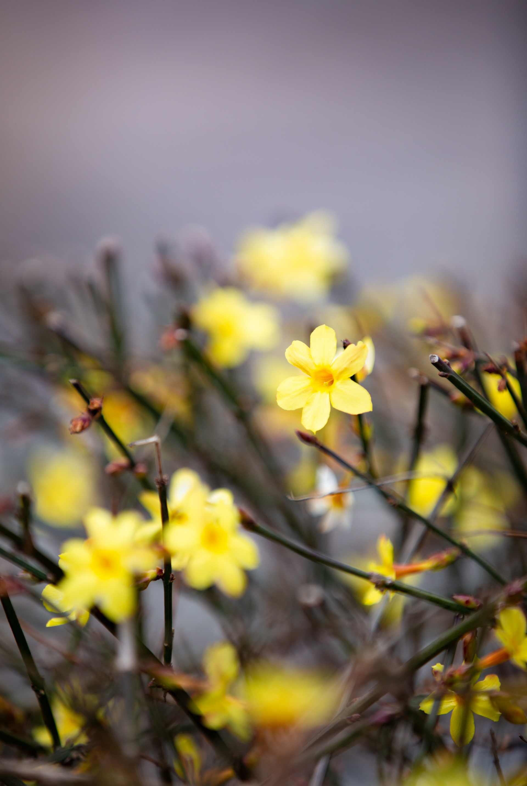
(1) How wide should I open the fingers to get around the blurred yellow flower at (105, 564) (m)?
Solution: 0.023 m
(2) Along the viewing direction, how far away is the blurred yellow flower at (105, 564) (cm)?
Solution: 13.7 cm
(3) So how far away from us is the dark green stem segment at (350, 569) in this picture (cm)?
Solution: 15.2 cm
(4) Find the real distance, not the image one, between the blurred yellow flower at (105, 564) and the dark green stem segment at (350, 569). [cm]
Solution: 5.9 cm
